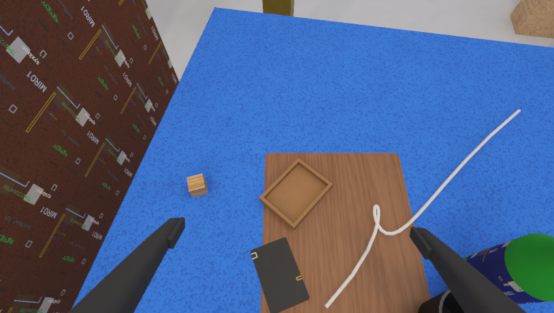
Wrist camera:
Tell me how far it is between the cube near (197, 185) and pixel (74, 198).
Options: 33 cm | 16 cm | 7 cm | 4 cm
33 cm
Tell me how far it is between the bottle near (520, 267) and the tray near (295, 193).
Options: 68 cm | 27 cm | 107 cm | 43 cm
27 cm
Tell me how far it is between the card near (279, 276) and pixel (336, 235).
Options: 16 cm | 42 cm | 10 cm | 26 cm
10 cm
